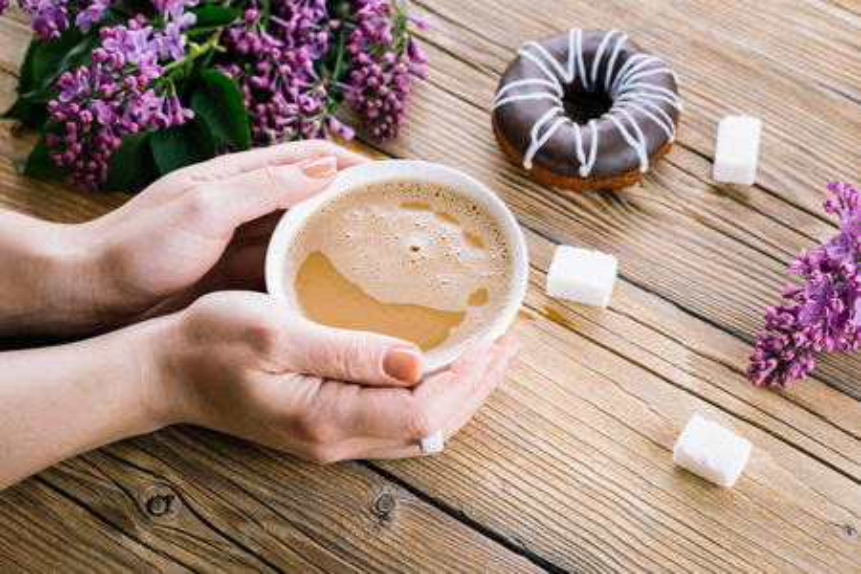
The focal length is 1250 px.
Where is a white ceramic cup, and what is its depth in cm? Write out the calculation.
Pixel: (406, 175)
Edges: (287, 211), (527, 255)
Span in pixels = sqrt((527 - 287)**2 + (255 - 211)**2) = 244 px
True span ~ 10.0 cm
Distance = focal length * true span / span in pixels = 1250 * 10.0 / 244 = 51.2 cm
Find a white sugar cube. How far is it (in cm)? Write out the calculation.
Pixel: (712, 452)
Edges: (680, 437), (743, 467)
Span in pixels = sqrt((743 - 680)**2 + (467 - 437)**2) = 70 px
True span ~ 2.9 cm
Distance = focal length * true span / span in pixels = 1250 * 2.9 / 70 = 51.8 cm
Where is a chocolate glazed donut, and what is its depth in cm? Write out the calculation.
Pixel: (592, 138)
Edges: (494, 110), (680, 111)
Span in pixels = sqrt((680 - 494)**2 + (111 - 110)**2) = 186 px
True span ~ 8.8 cm
Distance = focal length * true span / span in pixels = 1250 * 8.8 / 186 = 59.1 cm
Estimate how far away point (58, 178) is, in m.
0.60
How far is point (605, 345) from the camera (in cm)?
55.7
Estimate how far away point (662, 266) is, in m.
0.58
